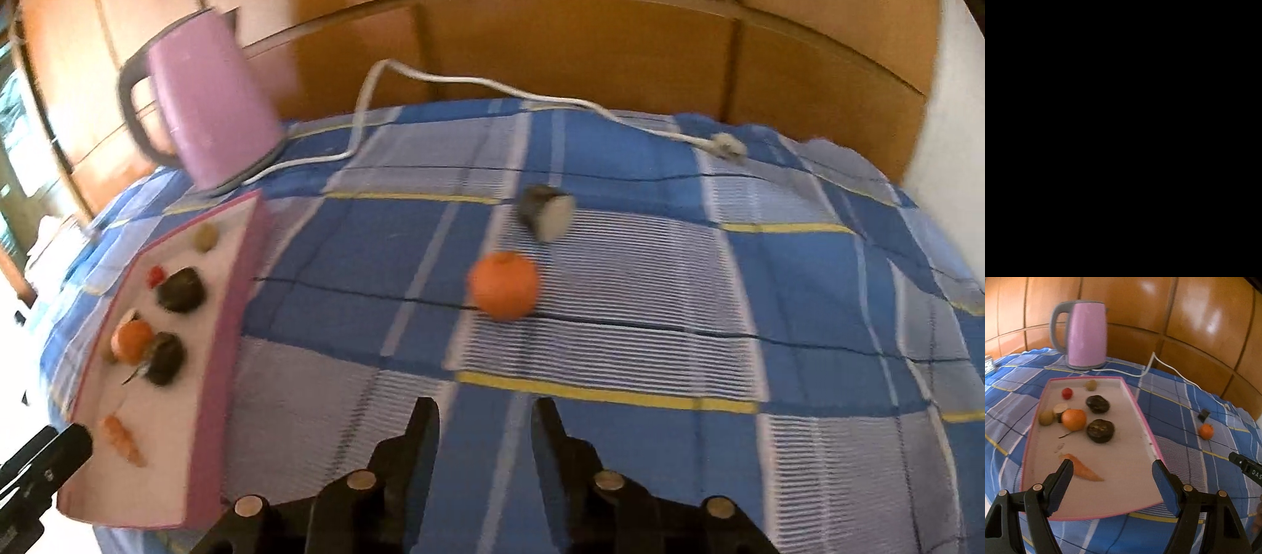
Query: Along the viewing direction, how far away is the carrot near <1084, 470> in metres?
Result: 0.155 m
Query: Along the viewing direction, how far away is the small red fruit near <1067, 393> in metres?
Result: 0.266 m
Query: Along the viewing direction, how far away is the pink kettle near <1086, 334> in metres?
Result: 0.336 m
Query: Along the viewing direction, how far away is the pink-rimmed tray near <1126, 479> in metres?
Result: 0.170 m
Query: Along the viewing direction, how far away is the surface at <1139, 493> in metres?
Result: 0.156 m
